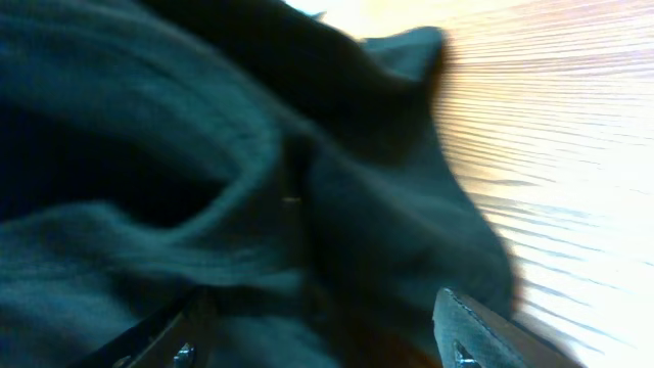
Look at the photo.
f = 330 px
**Camera-wise, pixel column 493, row 14 or pixel column 530, row 221, which is closer?**
Pixel column 530, row 221 is nearer.

**Can you tell how far pixel column 466, row 15 is from the camera?**
It's about 32.0 cm away.

**Is pixel column 451, row 89 farther from the camera than pixel column 522, row 93, or is it the other way around?**
The more distant is pixel column 451, row 89.

**which one closer to camera, pixel column 423, row 203 or pixel column 410, row 91?**
Looks like pixel column 423, row 203.

**Pixel column 451, row 89 and pixel column 530, row 221: distance?**
Estimated: 14.1 cm.

